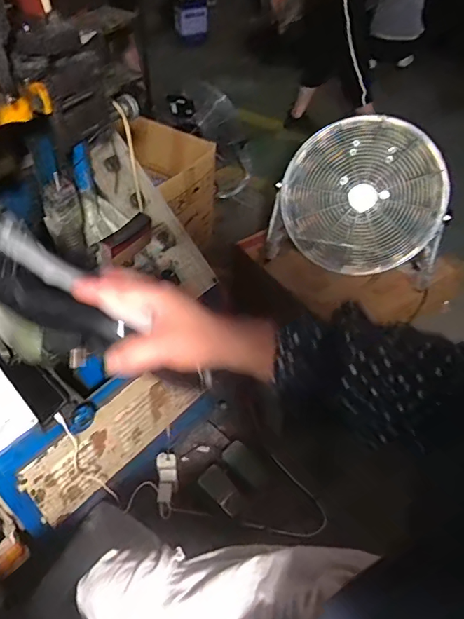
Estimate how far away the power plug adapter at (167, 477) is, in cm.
127.1
